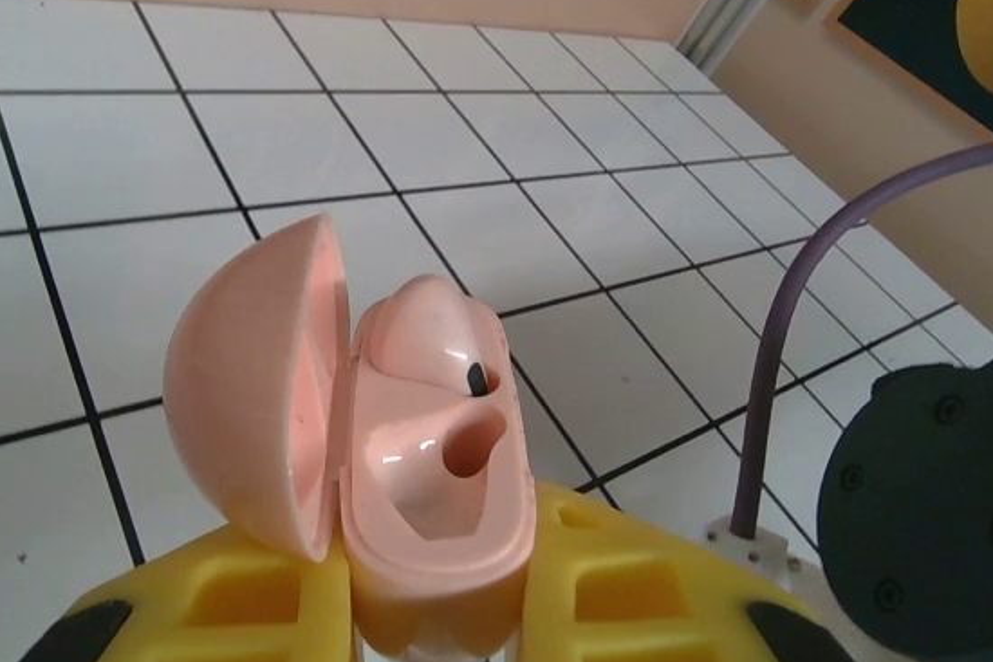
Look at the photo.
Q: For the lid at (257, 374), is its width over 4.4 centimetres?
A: No
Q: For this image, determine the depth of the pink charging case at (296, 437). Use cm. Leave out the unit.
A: 6.5
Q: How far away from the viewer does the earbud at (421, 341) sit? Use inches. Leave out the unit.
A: 3.3
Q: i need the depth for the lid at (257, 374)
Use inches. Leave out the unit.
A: 2.6
